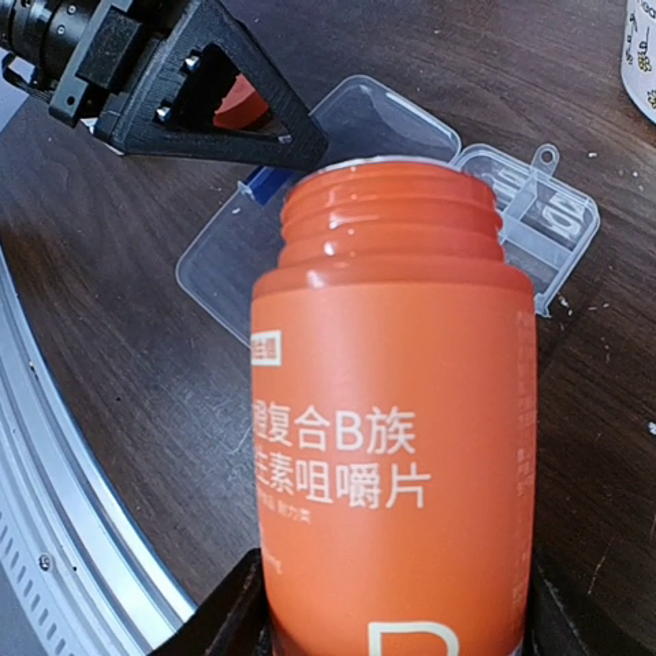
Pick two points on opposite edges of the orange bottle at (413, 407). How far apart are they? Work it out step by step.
Actual size ≈ 4.4 cm
Opposite edges: (254, 407), (535, 407)
Size in pixels = 535 - 254 = 281 px
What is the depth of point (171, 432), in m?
0.202
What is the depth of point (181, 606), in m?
0.172
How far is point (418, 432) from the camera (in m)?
0.059
